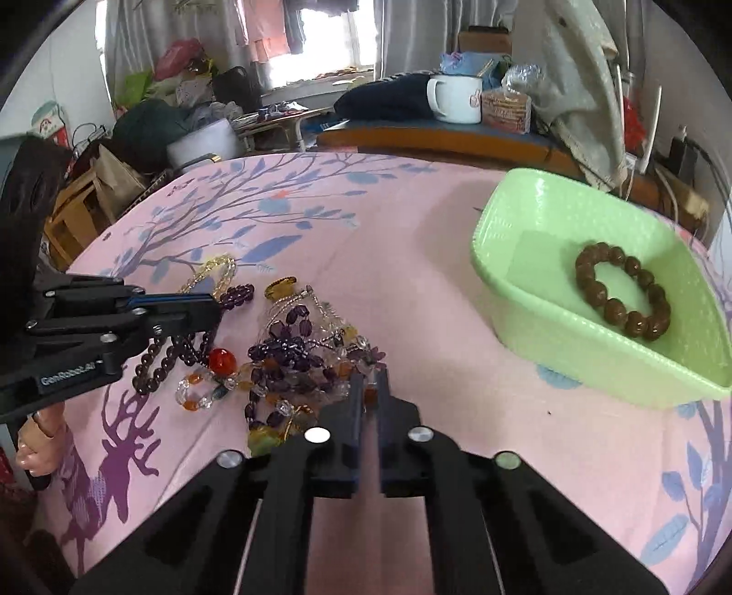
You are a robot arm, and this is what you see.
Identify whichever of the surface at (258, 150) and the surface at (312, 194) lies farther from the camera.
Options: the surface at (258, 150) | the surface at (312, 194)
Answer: the surface at (258, 150)
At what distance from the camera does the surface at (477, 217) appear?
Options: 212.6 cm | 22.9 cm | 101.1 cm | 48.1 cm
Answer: 22.9 cm
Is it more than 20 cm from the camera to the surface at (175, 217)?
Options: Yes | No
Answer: Yes
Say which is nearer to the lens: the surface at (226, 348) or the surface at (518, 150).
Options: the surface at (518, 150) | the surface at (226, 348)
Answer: the surface at (226, 348)
